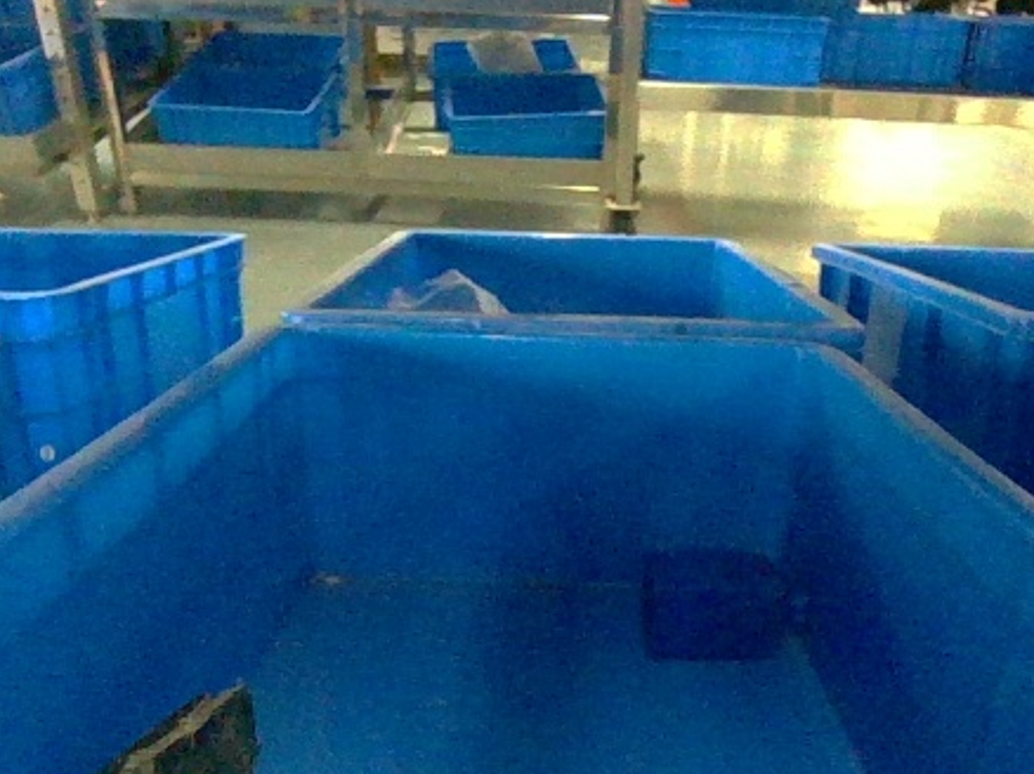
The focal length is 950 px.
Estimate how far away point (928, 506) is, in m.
0.368
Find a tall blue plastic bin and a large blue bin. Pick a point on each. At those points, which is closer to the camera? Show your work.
Tall blue plastic bin: pixel (961, 319), depth ≈ 65.7 cm
Large blue bin: pixel (579, 284), depth ≈ 98.6 cm
Compare the depths: 65.7 < 98.6
Closer: tall blue plastic bin
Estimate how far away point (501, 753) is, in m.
0.446
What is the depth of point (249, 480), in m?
0.473
